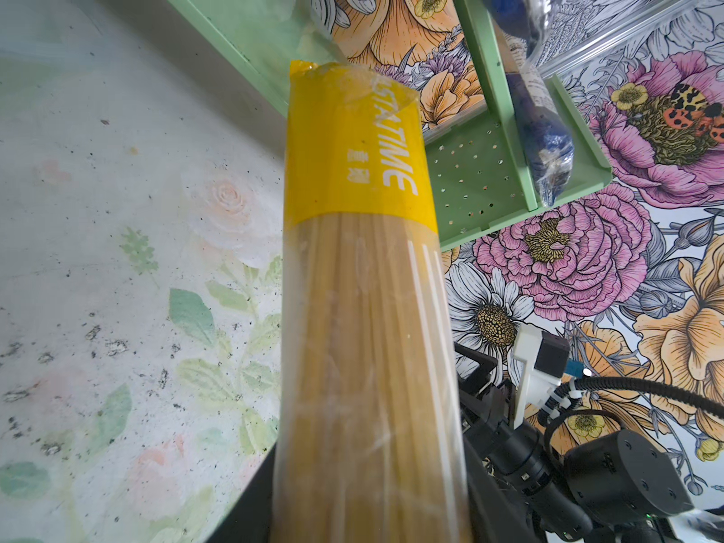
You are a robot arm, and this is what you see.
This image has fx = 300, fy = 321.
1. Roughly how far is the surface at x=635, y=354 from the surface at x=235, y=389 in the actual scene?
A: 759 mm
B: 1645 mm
A: 759 mm
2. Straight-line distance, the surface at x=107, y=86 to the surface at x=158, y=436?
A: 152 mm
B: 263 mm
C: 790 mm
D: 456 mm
B: 263 mm
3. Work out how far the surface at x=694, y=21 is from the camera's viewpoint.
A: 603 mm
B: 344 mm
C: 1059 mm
A: 603 mm
